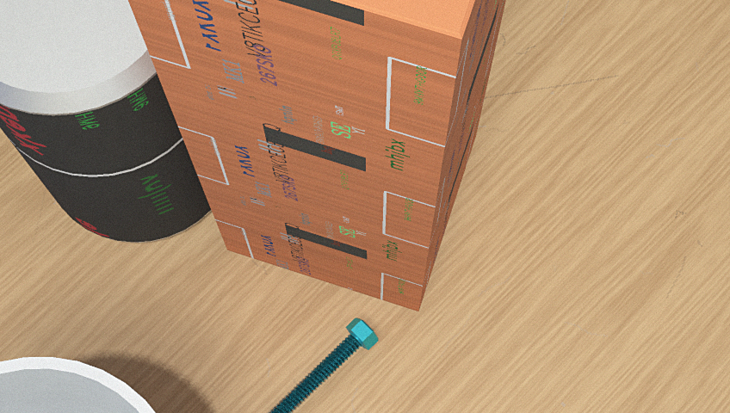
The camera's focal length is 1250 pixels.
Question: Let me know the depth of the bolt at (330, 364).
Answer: around 0.403 m

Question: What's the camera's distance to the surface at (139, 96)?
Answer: around 0.317 m

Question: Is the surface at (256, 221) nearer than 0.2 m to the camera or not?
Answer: no

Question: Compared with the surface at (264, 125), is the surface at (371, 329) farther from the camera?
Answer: yes

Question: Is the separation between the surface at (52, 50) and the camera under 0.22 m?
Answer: no

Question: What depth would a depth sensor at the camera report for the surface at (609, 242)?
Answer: around 0.423 m

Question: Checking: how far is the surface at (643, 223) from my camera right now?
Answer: around 0.425 m

